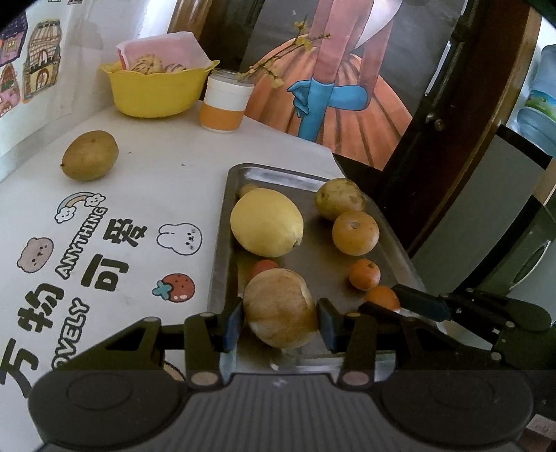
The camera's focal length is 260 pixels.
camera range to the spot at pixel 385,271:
26.3 centimeters
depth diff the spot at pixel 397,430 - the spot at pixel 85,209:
-15.4 centimeters
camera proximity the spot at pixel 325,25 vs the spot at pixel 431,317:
the spot at pixel 431,317
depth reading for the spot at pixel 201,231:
22.8 centimeters
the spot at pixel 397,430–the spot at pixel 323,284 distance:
18.9 centimeters
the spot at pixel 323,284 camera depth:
22.6 centimeters
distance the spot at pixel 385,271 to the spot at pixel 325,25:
72.5 centimeters
